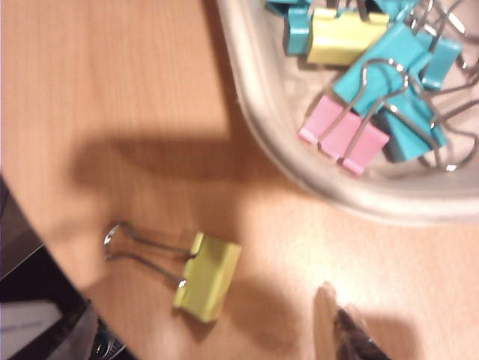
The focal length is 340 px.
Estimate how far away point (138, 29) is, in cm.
14.3
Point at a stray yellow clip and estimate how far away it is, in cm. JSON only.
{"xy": [210, 269], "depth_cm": 11.7}
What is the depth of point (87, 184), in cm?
13.3
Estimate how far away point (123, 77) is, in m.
0.140
